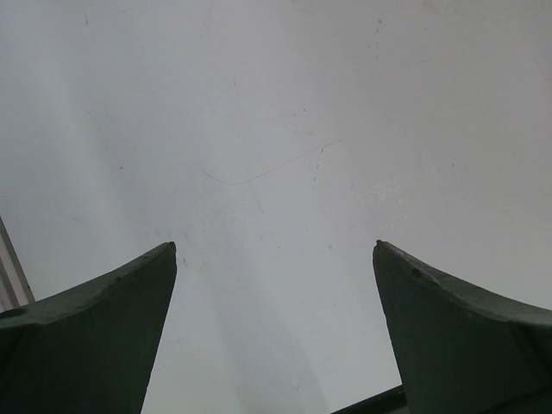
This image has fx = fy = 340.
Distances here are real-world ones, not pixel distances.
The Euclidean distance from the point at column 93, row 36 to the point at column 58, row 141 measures 12.4 centimetres.
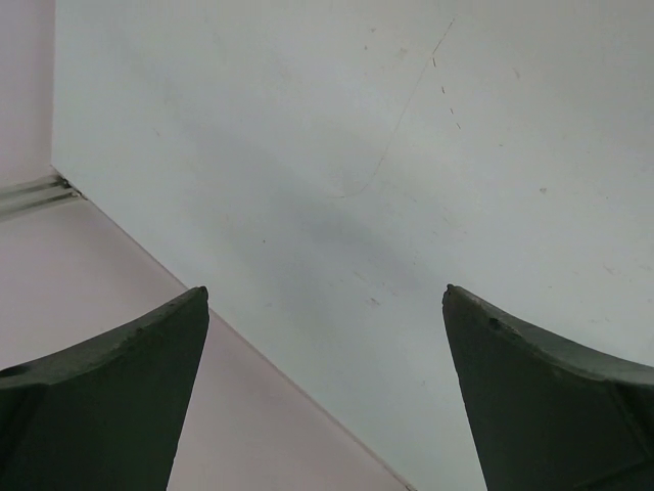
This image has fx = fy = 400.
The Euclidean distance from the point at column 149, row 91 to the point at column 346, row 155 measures 23.4 centimetres.
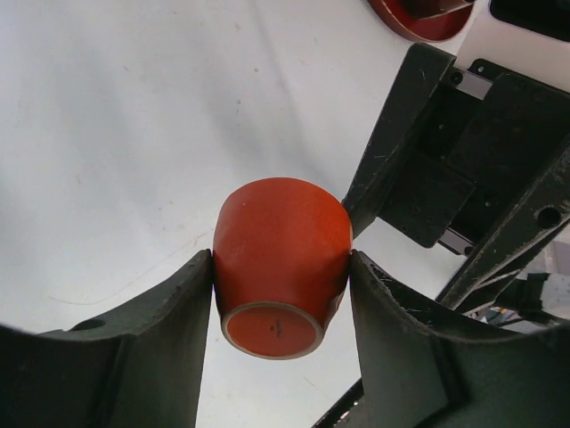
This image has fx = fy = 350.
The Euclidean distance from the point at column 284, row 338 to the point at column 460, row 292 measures 8.0 centimetres.
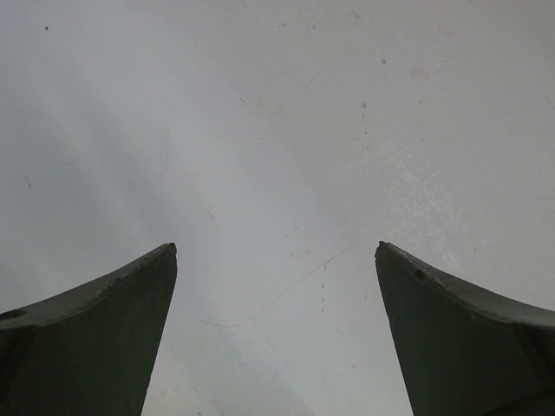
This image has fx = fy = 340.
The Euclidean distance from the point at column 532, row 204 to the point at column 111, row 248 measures 43.7 centimetres.
